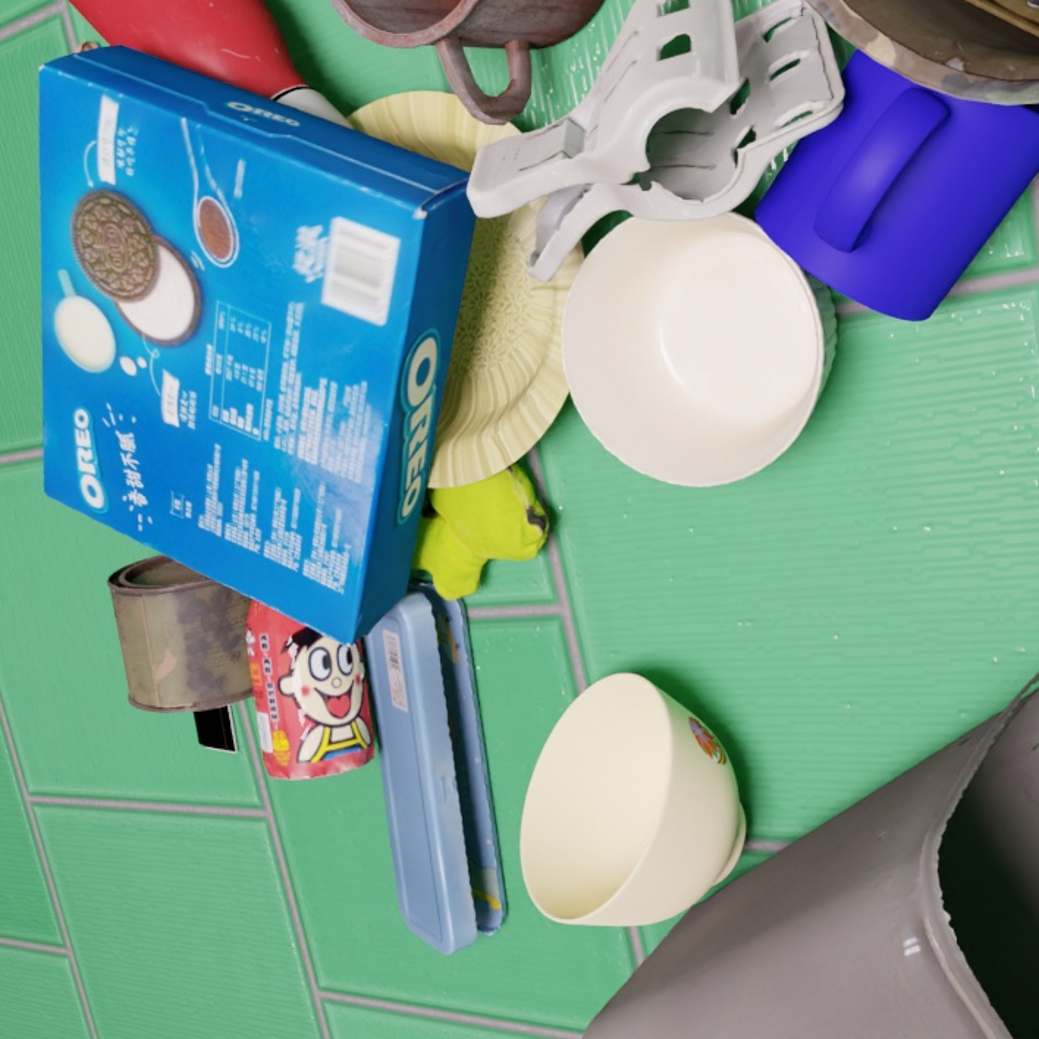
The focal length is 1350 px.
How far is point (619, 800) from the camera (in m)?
0.599
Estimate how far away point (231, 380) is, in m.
0.609
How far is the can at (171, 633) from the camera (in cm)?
77.6
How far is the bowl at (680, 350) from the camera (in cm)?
56.9
